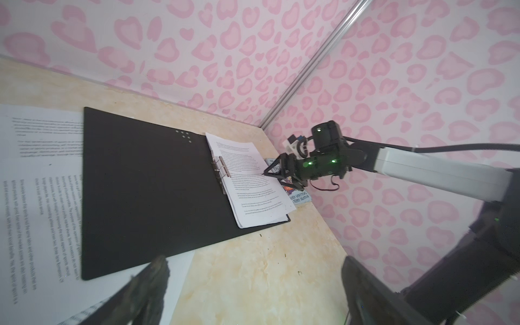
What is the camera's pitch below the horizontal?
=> 27 degrees
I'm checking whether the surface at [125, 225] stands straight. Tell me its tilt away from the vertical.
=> 89 degrees
